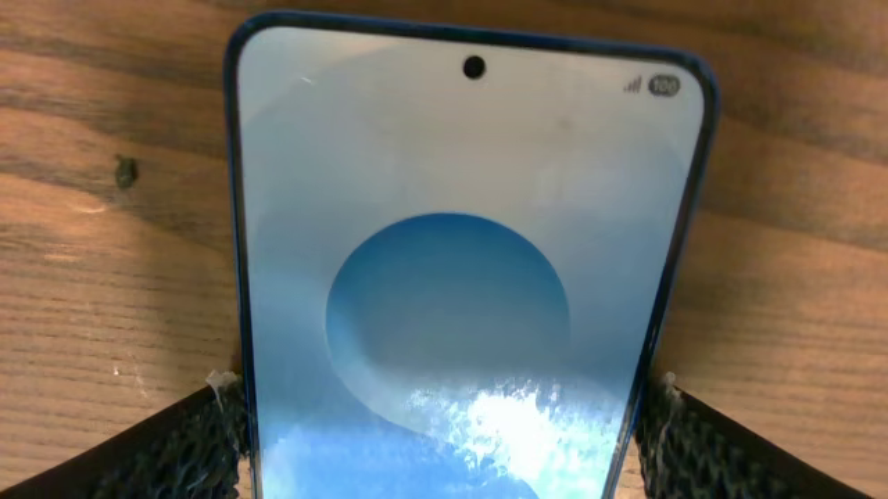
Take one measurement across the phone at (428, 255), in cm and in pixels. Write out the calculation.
Real size ≈ 7.9 cm
Endpoints: (236, 255), (677, 255)
Size in pixels = 677 - 236 = 441 px
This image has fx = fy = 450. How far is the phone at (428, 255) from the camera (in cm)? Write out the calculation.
Distance = focal length × real size / size in pixels = 450 × 7.9 / 441 = 8.1 cm
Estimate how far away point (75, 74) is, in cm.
7.5
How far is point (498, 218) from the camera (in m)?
0.077
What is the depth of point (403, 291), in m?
0.081
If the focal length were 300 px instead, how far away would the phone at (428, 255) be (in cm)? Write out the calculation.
Distance = focal length × real size / size in pixels = 300 × 7.9 / 441 = 5.4 cm
